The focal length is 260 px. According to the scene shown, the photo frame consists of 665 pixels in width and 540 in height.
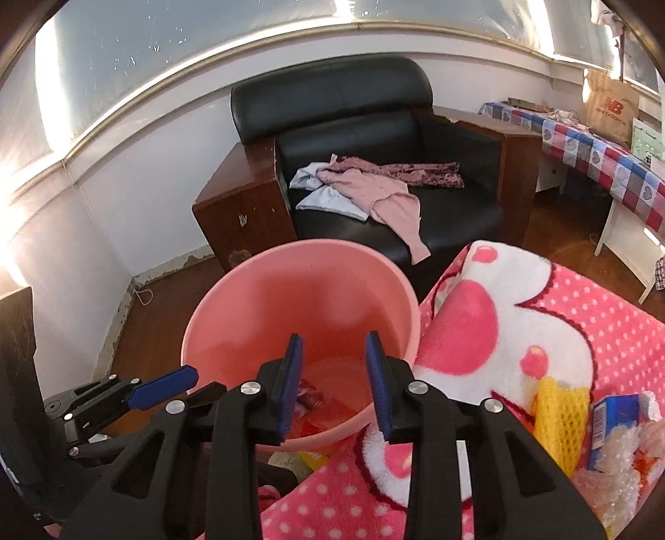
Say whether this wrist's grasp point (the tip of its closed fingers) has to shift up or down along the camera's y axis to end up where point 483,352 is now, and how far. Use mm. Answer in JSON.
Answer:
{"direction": "down", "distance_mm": 29}

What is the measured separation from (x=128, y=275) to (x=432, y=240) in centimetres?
166.3

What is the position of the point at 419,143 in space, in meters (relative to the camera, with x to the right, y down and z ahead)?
(0.330, -0.502, 0.858)

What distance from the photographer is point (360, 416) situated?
142 mm

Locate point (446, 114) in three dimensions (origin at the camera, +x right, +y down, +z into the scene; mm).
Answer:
(379, -535, 678)

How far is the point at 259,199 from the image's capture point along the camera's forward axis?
452mm

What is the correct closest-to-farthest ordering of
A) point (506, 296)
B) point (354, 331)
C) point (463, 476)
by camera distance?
point (463, 476) < point (506, 296) < point (354, 331)

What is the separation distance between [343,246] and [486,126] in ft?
1.894

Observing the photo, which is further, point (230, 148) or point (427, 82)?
point (230, 148)

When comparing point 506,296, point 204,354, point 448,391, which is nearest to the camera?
point 448,391

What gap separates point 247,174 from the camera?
0.494 meters

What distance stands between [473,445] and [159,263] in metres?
1.648

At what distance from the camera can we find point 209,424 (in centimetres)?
6.4

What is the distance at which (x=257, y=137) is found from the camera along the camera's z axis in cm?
81.2

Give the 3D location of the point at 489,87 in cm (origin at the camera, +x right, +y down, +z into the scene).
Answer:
(92.2, -110.2, 99.7)

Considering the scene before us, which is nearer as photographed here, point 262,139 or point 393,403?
point 393,403

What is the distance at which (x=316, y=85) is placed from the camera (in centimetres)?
76.4

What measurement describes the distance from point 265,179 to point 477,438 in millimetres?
472

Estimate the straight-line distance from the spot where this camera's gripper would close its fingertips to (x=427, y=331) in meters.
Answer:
0.117

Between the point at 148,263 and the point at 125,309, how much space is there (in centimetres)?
31.8

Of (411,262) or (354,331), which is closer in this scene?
(354,331)

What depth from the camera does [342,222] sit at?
609 millimetres

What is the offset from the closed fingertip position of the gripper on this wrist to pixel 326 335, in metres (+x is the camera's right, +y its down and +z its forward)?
(-0.011, 0.054, 0.242)

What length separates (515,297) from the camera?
202 mm

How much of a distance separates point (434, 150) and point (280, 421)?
0.961 m

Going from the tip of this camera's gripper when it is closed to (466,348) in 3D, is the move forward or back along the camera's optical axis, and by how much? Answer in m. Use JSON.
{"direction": "forward", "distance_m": 0.055}

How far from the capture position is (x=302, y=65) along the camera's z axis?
0.773 meters
